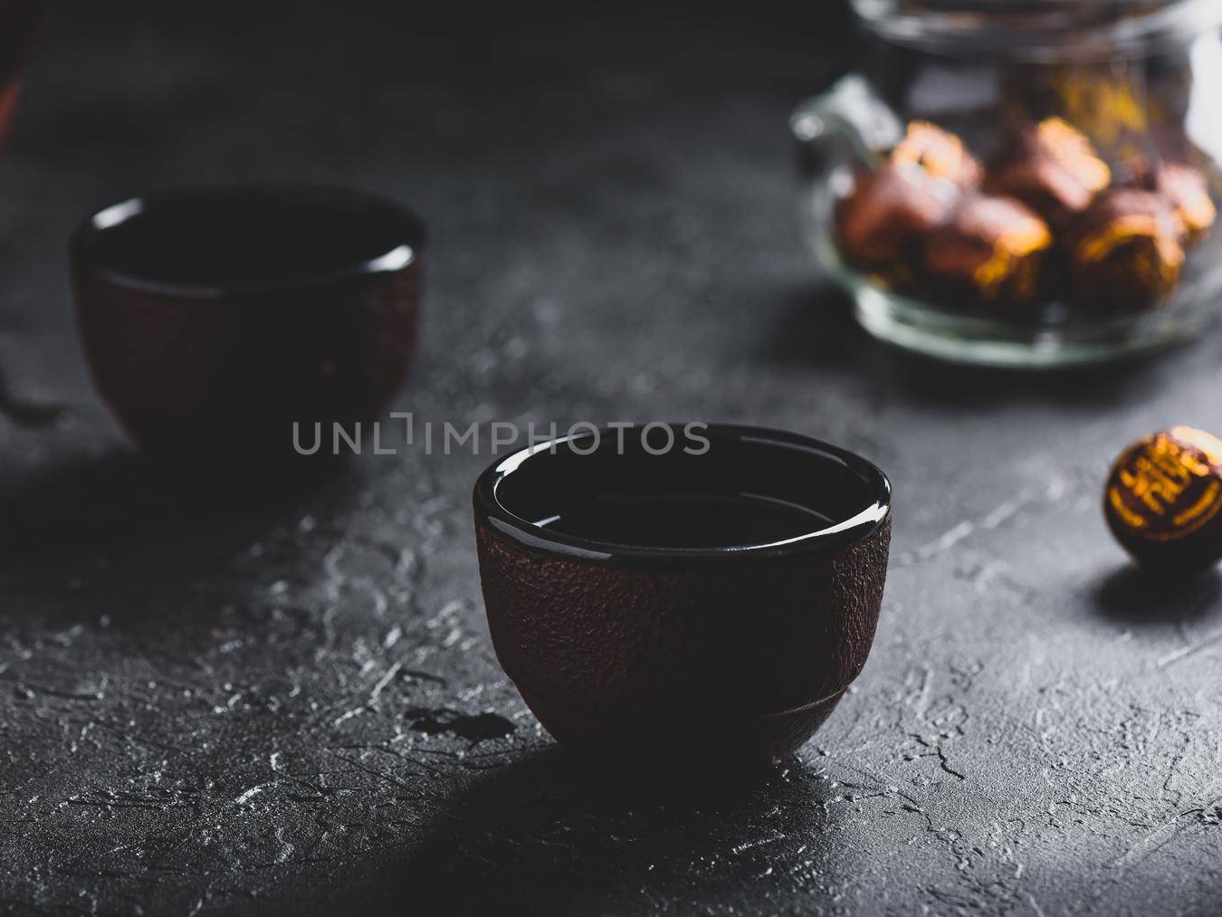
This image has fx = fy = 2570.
(1) the camera and the dark ceramic tea bowl at <682, 587> more than 200 millimetres apart?
(1) No
(2) Yes
Solution: (2) Yes
(2) the camera and the glossy rim of bowl at <673, 554> more than 600 millimetres apart?
(1) Yes
(2) No
Solution: (2) No
(3) the camera and the gold foil wrapped ball at <988, 252> more than 1000 millimetres apart?
(1) Yes
(2) No
Solution: (2) No
(4) the camera and point <1217, 180> more than 1000 millimetres apart?
(1) Yes
(2) No
Solution: (2) No
(5) the camera and point <1173, 361> more than 1000 millimetres apart?
(1) No
(2) Yes
Solution: (1) No
(6) the camera and point <272, 554> more than 1000 millimetres apart?
(1) Yes
(2) No
Solution: (2) No
